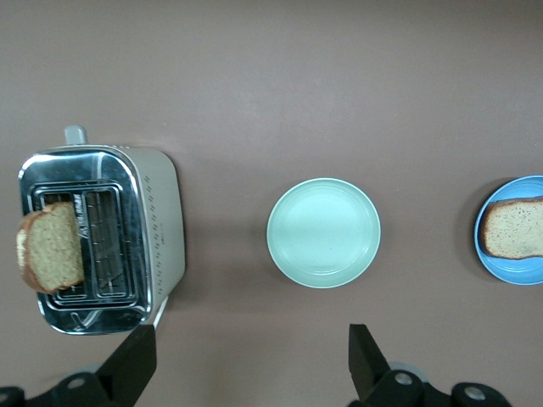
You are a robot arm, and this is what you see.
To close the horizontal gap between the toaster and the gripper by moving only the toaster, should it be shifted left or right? right
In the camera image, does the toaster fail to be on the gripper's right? yes
